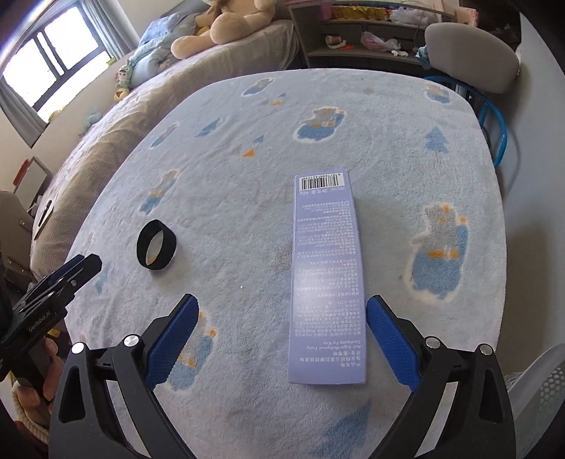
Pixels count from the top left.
camera range to the spot at (173, 176) (metres):
0.288
closer one (the long lilac toothpaste box at (326, 279), the spot at (352, 96)):
long lilac toothpaste box at (326, 279)
the spot at (196, 393) depth (from camera) (metres):
0.135
the spot at (220, 93) depth value (metres):
0.420
